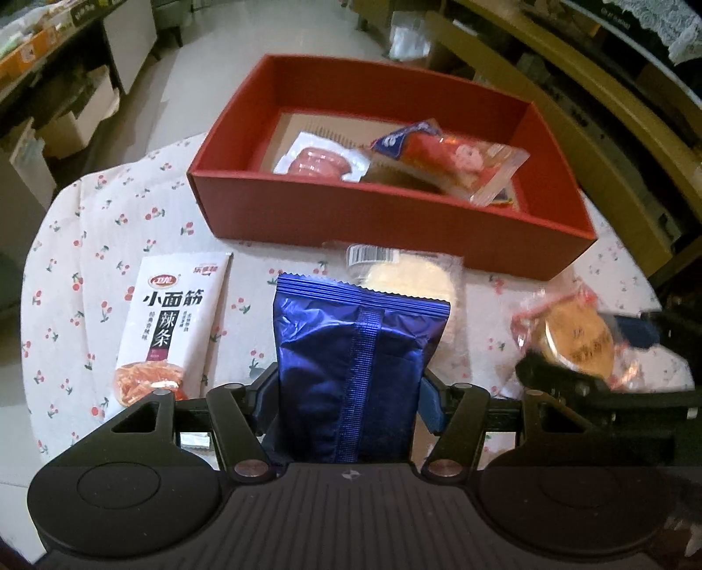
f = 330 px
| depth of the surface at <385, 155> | 234 mm |
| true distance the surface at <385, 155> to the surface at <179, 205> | 174 mm |
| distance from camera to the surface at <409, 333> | 132 mm |
